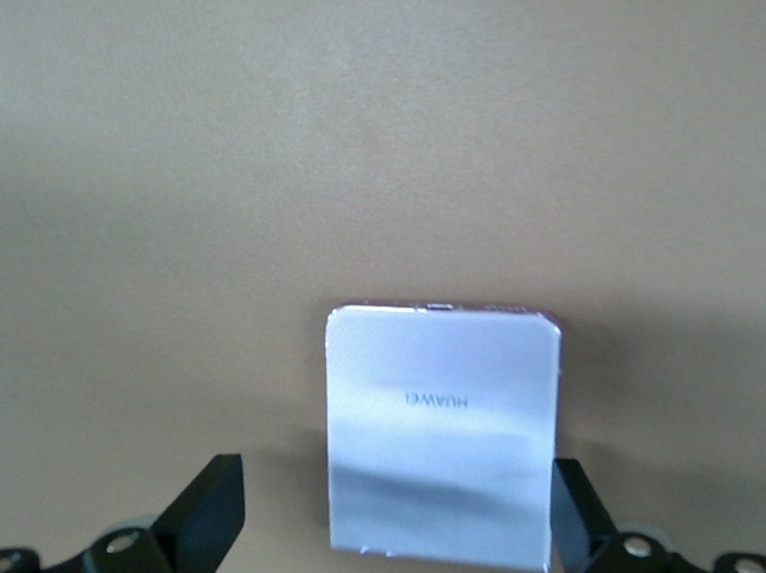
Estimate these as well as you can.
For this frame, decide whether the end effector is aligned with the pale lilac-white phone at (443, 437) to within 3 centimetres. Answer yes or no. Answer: Yes.
